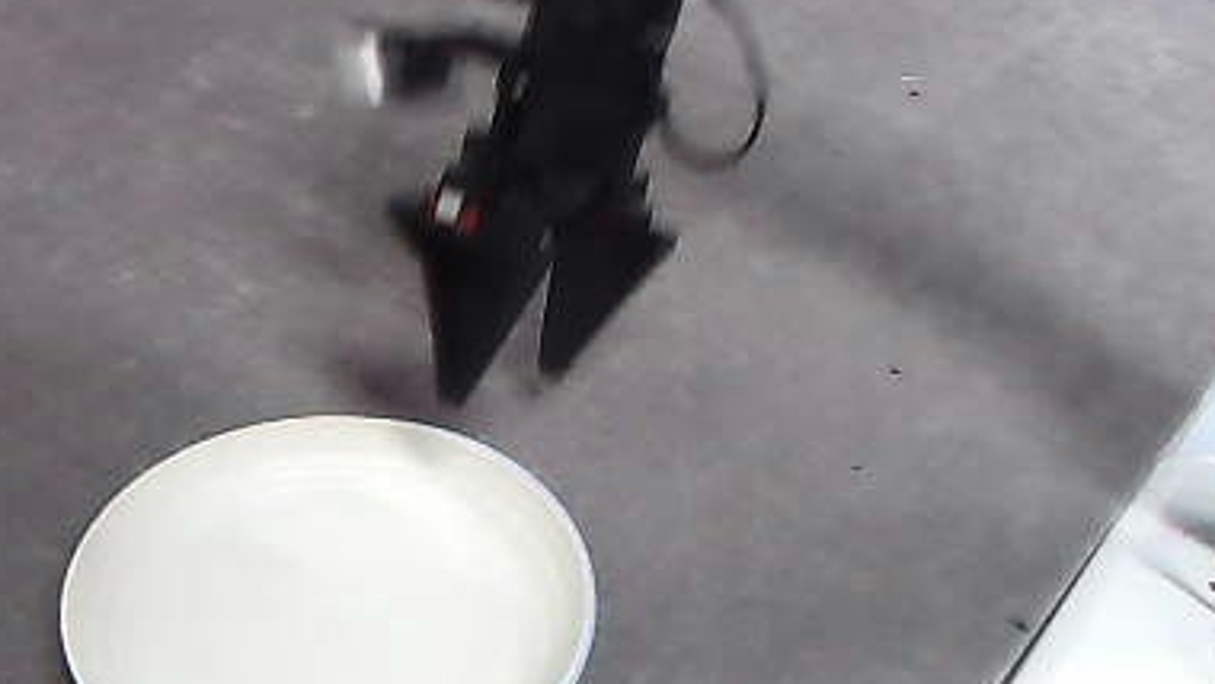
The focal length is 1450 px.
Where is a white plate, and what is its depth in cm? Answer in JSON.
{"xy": [327, 618], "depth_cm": 59.6}
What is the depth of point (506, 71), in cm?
56.8
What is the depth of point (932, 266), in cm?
78.8
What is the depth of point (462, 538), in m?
0.626
